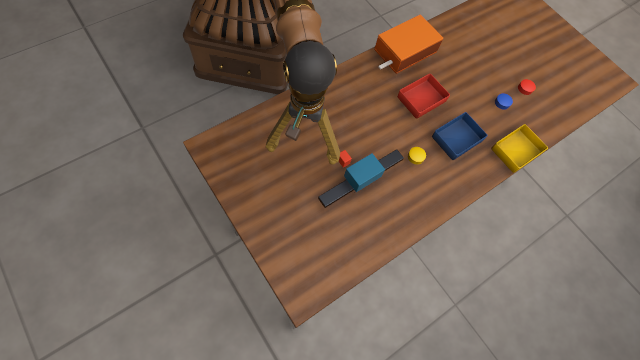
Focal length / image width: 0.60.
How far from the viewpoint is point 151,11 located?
236.7 centimetres

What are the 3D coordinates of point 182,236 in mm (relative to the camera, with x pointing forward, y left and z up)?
(1829, 645, -265)

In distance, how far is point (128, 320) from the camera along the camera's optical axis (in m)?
1.666

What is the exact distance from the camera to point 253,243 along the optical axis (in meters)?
1.014

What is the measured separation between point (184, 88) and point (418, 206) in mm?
1593

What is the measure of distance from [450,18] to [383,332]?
1.309 m

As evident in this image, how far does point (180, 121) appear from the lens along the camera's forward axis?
207.6cm

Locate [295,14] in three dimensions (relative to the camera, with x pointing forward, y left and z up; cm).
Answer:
(69.7, 4.4, 29.6)

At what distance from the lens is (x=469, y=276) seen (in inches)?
73.14

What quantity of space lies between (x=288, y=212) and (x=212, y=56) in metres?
1.242

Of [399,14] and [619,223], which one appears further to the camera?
[399,14]

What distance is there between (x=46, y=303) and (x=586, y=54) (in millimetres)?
2342

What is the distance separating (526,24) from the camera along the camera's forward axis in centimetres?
141.4

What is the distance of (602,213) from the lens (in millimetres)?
2048

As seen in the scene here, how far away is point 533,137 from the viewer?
1.189 m

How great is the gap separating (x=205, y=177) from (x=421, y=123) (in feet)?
2.180

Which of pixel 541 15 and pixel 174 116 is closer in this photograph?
pixel 541 15

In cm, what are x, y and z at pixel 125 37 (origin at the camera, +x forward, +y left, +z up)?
(227.3, 113.3, 83.0)

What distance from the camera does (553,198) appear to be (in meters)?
2.062

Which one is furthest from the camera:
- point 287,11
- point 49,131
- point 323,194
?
point 49,131

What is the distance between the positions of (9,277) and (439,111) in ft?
6.243

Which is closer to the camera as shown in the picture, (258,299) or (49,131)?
(258,299)

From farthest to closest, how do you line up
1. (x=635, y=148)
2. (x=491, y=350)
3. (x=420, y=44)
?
(x=635, y=148) > (x=491, y=350) > (x=420, y=44)
